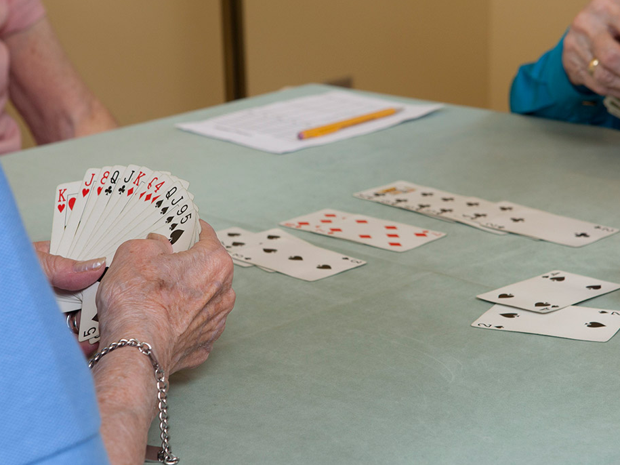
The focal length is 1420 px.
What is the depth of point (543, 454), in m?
0.89
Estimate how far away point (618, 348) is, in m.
1.00
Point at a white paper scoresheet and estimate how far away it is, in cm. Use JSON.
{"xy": [303, 117], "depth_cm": 167.5}
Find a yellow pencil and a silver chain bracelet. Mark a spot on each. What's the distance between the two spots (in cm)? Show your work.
Yellow pencil: at (346, 124), depth ≈ 162.3 cm
Silver chain bracelet: at (160, 396), depth ≈ 90.3 cm
Difference in the image plane ≈ 27.9 cm
Depth difference = 162.3 - 90.3 = 72.0 cm
Total distance = √(difference in the image plane² + depth difference²) = √(27.9² + 72.0²) = 77.2 cm
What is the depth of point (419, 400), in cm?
95.0
